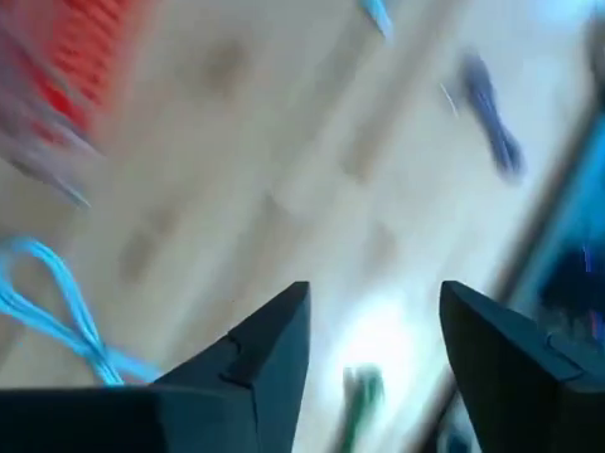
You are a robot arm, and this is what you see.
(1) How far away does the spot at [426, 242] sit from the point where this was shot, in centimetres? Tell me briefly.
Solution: The spot at [426, 242] appears at a camera distance of 43.3 centimetres.
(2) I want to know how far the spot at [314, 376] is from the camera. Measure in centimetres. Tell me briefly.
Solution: The spot at [314, 376] is at a depth of 39.4 centimetres.
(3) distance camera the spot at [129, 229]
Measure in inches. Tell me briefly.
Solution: The distance from the camera to the spot at [129, 229] is 10.1 inches.
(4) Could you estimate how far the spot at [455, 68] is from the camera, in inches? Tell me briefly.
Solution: The distance from the camera to the spot at [455, 68] is 14.8 inches.
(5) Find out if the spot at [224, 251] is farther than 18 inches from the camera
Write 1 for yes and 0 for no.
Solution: 0
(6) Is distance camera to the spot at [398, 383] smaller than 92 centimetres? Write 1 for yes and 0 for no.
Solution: 1
